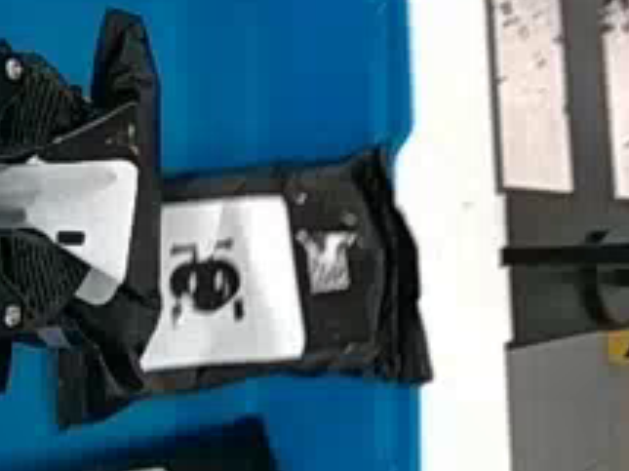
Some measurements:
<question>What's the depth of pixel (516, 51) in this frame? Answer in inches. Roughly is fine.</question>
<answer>76</answer>
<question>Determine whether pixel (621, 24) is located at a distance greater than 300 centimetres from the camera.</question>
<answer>No.</answer>
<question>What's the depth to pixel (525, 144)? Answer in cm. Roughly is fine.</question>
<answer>194</answer>
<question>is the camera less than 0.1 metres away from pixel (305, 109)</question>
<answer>No.</answer>
